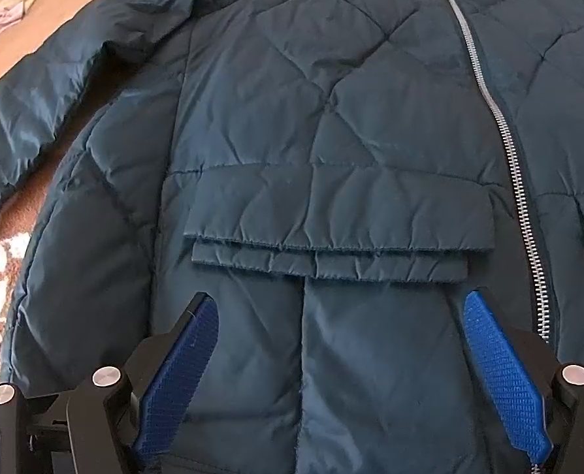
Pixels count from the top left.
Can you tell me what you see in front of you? I see a dark blue quilted jacket with a flap pocket and a silver metal zipper laid out flat, with my gripper's two blue-padded fingers over its lower part.
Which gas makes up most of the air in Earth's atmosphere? Nitrogen
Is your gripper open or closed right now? It's open
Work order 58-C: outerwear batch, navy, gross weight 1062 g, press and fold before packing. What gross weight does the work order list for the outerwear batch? 1062 g
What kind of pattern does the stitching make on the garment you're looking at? A quilted pattern of crossing lines
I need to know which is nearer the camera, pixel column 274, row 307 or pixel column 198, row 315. pixel column 198, row 315
